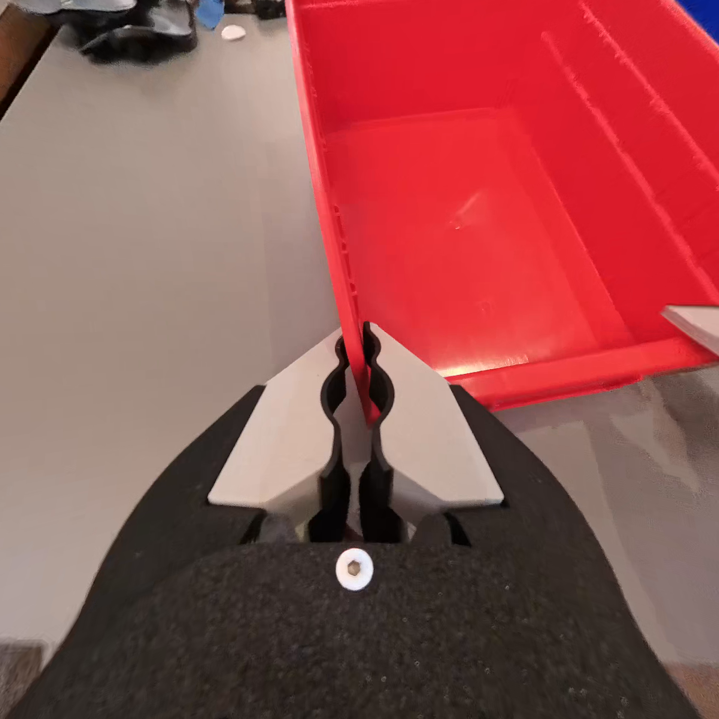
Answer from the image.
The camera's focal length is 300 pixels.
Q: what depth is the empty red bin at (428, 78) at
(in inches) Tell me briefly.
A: The distance from the camera to the empty red bin at (428, 78) is 10.3 in.
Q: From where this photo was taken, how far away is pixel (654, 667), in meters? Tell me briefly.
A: In this image, the depth of pixel (654, 667) is roughly 0.043 m.
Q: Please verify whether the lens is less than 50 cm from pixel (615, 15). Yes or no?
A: Yes.
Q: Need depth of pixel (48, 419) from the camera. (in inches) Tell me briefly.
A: Looking through the camera, pixel (48, 419) is about 7.4 in away.
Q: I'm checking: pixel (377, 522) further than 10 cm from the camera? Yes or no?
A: Yes.
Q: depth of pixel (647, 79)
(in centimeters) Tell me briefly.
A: In this image, the depth of pixel (647, 79) is roughly 18.2 cm.
